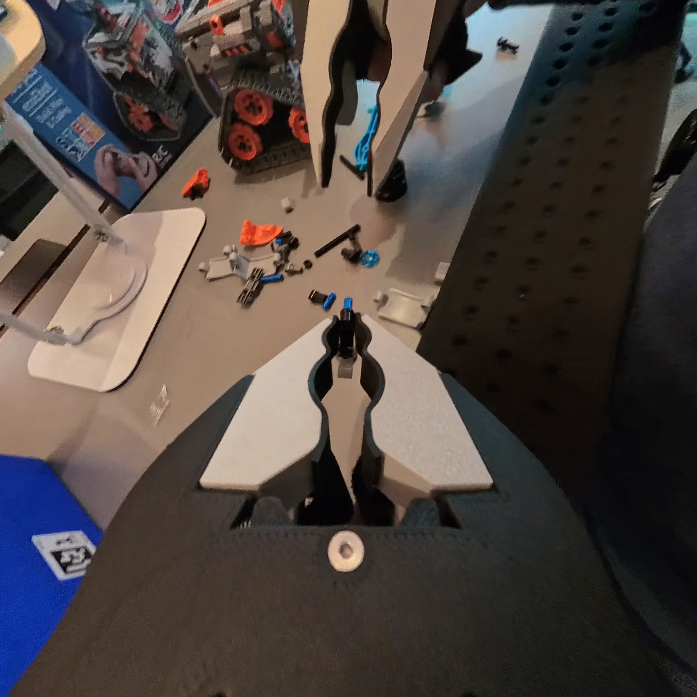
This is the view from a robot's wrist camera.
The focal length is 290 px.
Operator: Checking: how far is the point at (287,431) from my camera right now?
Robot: about 0.08 meters
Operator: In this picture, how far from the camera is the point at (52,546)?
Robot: about 0.18 meters
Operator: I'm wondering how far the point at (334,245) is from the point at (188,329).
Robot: about 0.16 meters
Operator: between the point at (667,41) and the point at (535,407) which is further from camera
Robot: the point at (667,41)
